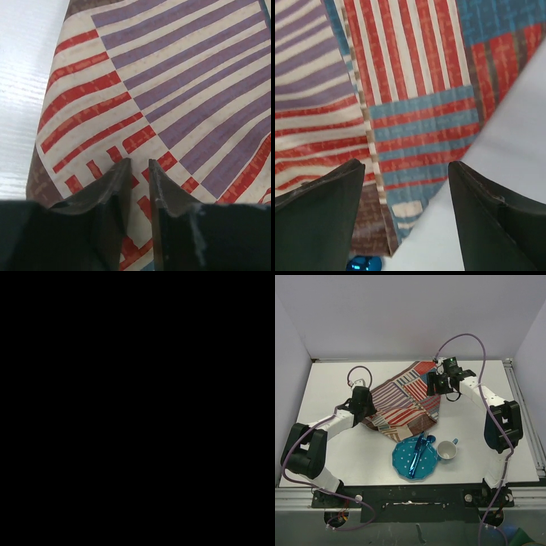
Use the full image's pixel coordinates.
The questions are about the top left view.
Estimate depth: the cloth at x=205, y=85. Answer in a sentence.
The z-distance from the camera to the cloth at x=205, y=85 is 20.9 centimeters.
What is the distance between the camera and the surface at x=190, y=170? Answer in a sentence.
From the lens, the surface at x=190, y=170 is about 17.7 centimeters away.
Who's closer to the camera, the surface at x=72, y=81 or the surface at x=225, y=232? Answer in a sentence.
Of the surface at x=225, y=232 and the surface at x=72, y=81, the one nearer the lens is the surface at x=225, y=232.
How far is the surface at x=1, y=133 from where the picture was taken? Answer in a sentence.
The distance from the camera to the surface at x=1, y=133 is 17.5 centimeters.
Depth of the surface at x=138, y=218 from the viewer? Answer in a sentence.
The range from the camera to the surface at x=138, y=218 is 15.4 centimeters.
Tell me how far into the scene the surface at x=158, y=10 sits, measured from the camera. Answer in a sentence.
The surface at x=158, y=10 has a depth from the camera of 19.3 centimeters.
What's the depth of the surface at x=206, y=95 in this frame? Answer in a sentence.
The surface at x=206, y=95 has a depth from the camera of 20.9 centimeters.
